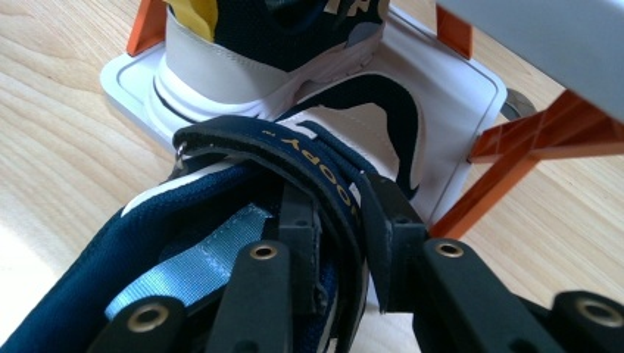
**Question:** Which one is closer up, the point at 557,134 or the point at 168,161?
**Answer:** point at 557,134

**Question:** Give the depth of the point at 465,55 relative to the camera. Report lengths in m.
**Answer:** 0.311

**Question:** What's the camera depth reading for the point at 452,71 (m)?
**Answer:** 0.301

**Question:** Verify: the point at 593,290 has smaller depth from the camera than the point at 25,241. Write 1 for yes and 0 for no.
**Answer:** 0

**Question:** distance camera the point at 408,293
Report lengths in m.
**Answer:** 0.076

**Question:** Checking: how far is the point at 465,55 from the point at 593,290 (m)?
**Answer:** 0.224

